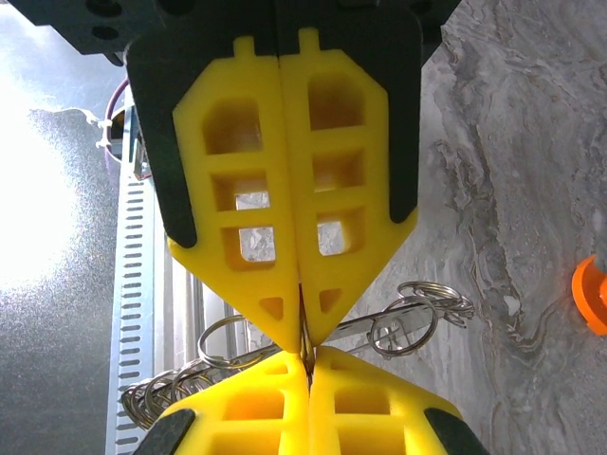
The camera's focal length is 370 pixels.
Say the depth of pixel x=51, y=368. Answer in centimetres. Round it. Return JSON.
Answer: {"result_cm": 34}
What's the distance from my viewpoint to pixel x=321, y=293? Answer in centimetres. Round it. Return JSON.
Answer: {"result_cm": 8}
depth from camera for pixel x=61, y=176
Answer in centimetres. Round it. Return JSON.
Answer: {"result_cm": 42}
What is the depth value of pixel x=228, y=354? Answer in centimetres. Round it. Return JSON.
Answer: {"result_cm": 36}
Give me the range from the camera to pixel x=570, y=52. Answer in centimetres. Round it. Return JSON.
Answer: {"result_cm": 60}
